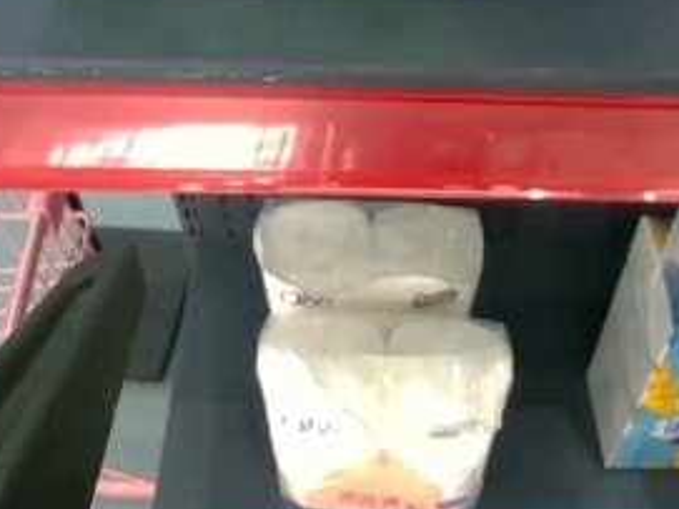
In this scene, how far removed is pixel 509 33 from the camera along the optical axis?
32.3 cm

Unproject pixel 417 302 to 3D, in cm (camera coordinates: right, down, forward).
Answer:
(5.7, 3.5, 59.9)

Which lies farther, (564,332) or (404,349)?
(564,332)

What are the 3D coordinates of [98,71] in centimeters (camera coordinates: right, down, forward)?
(-8.8, -6.7, 31.3)

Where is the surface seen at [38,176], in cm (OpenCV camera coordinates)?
(-11.4, -2.9, 32.4)

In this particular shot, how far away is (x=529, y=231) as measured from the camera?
80.8 centimetres

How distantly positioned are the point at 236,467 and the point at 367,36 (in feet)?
1.490

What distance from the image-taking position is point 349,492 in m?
0.615

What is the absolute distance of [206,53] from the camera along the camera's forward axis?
0.317 m

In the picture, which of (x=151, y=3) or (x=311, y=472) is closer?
(x=151, y=3)

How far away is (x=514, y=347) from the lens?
0.739 meters

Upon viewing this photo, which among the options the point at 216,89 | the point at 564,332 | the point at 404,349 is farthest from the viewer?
the point at 564,332

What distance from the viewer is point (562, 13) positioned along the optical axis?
1.086 ft

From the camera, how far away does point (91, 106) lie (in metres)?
0.315

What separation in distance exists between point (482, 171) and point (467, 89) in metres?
0.032

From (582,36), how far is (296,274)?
0.326 meters

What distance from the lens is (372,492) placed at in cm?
61.1

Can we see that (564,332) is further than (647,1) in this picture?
Yes

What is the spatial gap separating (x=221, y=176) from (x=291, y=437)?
0.991 ft

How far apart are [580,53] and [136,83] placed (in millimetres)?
167

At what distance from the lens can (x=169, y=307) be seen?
1.392 meters

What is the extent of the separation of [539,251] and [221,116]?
0.537m

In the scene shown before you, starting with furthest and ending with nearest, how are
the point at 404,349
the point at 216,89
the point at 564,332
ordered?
the point at 564,332 > the point at 404,349 > the point at 216,89
